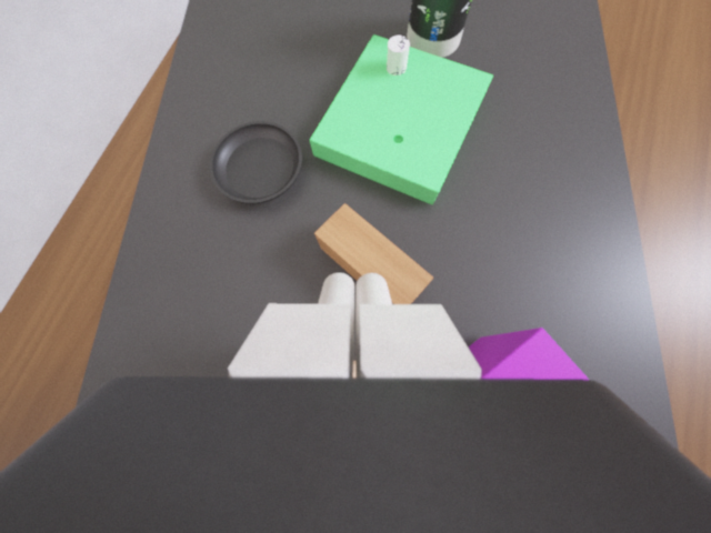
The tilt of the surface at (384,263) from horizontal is 0 degrees.
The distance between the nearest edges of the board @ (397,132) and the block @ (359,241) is 3.9 centimetres.
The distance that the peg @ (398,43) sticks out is 2.0 centimetres.
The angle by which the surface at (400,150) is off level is 0 degrees.
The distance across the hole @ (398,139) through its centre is 0.7 centimetres.
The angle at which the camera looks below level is 74 degrees.
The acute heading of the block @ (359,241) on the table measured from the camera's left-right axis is 43 degrees.
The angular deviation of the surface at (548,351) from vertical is 90 degrees.
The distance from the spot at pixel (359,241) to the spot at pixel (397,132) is 9.2 centimetres.
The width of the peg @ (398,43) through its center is 1.5 centimetres.
